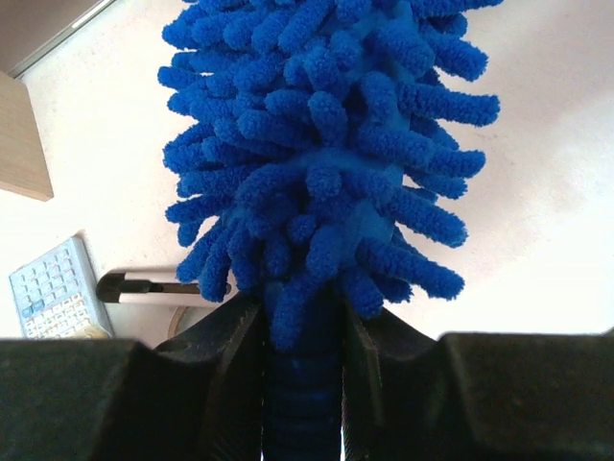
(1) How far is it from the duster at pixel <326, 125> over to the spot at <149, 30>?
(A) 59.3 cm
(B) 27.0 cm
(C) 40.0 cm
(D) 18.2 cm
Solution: (C)
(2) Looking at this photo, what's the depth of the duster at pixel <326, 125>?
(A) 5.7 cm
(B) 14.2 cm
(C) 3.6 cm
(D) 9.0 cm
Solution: (D)
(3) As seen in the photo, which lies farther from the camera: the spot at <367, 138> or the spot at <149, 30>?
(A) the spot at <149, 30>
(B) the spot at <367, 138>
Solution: (A)
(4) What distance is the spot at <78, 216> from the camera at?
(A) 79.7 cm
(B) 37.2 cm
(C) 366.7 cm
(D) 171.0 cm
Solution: (B)
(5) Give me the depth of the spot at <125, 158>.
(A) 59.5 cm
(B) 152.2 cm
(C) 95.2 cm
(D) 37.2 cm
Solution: (D)
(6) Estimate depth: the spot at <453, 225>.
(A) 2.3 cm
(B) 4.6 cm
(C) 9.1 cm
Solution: (C)
